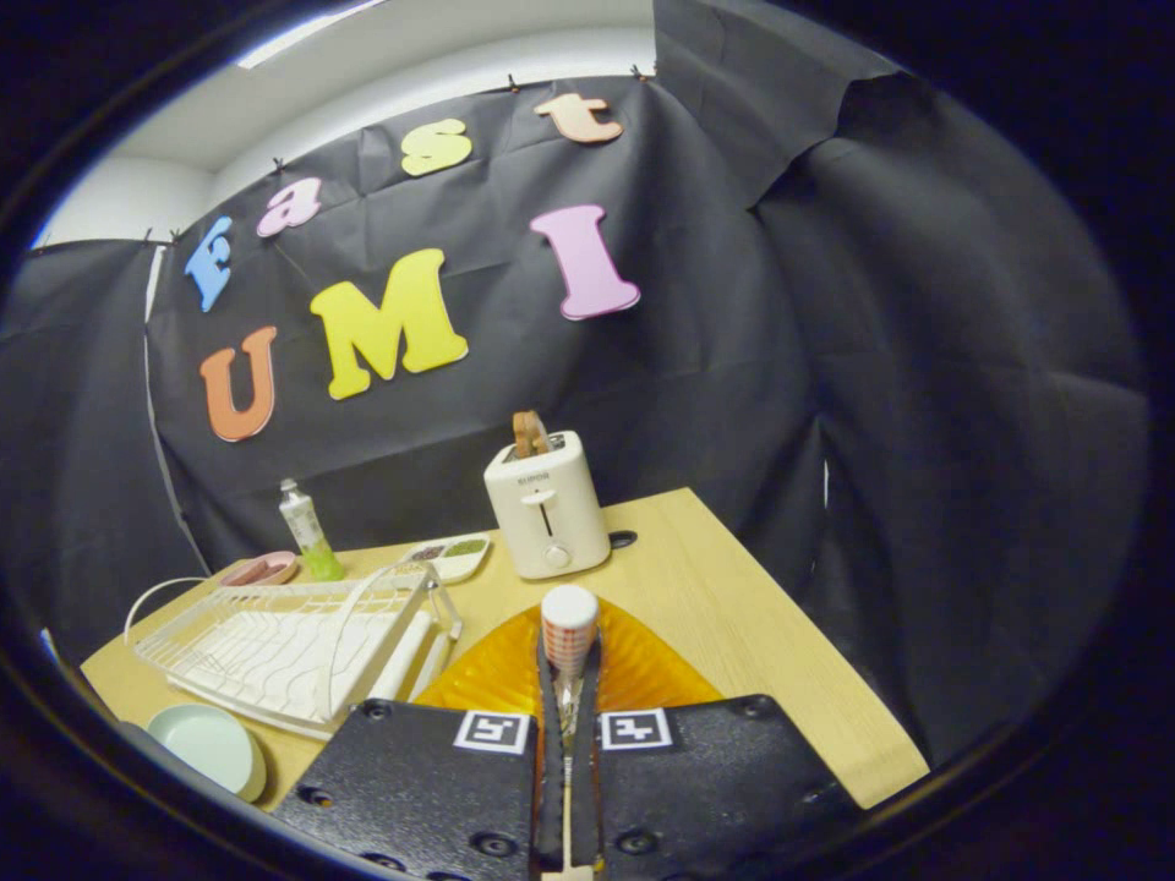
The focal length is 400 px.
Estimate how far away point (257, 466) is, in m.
0.75
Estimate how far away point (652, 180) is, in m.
0.66
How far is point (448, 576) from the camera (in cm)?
48.6
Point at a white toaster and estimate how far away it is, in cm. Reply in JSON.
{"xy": [540, 485], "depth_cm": 42.8}
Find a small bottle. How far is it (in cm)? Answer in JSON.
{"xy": [295, 505], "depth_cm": 52.7}
